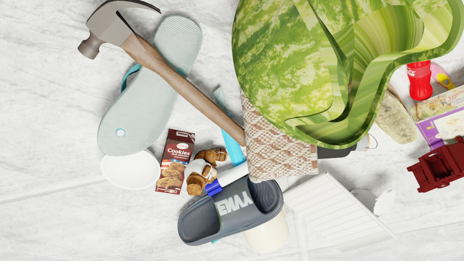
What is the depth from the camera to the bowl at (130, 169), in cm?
64.5
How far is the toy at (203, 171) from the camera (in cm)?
62.9
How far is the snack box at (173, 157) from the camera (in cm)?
66.0
